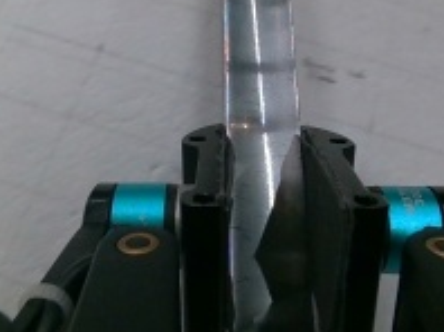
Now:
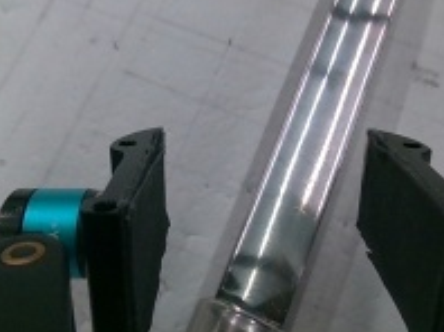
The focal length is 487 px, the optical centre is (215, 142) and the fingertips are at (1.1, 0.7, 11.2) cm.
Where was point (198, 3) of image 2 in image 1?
[65, 7]
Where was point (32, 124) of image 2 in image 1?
out of view
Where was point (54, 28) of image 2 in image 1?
out of view
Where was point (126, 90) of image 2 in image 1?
out of view
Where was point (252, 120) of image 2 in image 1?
[126, 133]
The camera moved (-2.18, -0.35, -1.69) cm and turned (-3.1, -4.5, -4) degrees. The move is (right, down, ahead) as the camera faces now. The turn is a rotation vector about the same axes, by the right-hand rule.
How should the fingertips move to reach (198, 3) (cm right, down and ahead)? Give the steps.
Match in image 1: (65, 7)
Lens distortion: small
Corrected for the turn = (65, 7) rotated by (3.1, 4.5, 4) degrees = (114, -28)
Shift in x = 114 - 198 = -84 px
Pixels from centre = 114 - 215 = -101 px
Depth = (focal length * move right - pixels from centre * move ahead) / shift = (487 * (-2.18) - (-101) * (-1.69)) / (-84) = (-1061.66 - 170.69) / (-84) = -1232.35 / (-84) = 14.7 cm
Right of the camera = (x - centre x) * depth / focal length = (198 - 215) * 14.7 / 487 = -0.5 cm
Down from the camera = (y - centre y) * depth / focal length = (3 - 142) * 14.7 / 487 = -4.2 cm
Offset = (right, down, depth) - fingertips = (-0.5, -4.2, 14.7) - (1.1, 0.7, 11.2) = (-1.6, -4.9, 3.5) cm
Between the fingers? no
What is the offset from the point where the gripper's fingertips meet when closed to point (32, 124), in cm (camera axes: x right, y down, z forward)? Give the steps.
Match in image 1: out of view, so can't triangulate
Depth by eye: about 13.6 cm
Right of the camera = (x - centre x) * depth / focal length = (32 - 215) * 13.6 / 487 = -5.1 cm
Down from the camera = (y - centre y) * depth / focal length = (124 - 142) * 13.6 / 487 = -0.5 cm
Offset = (right, down, depth) - fingertips = (-5.1, -0.5, 13.6) - (1.1, 0.7, 11.2) = (-6.2, -1.2, 2.4) cm
Between the fingers? no
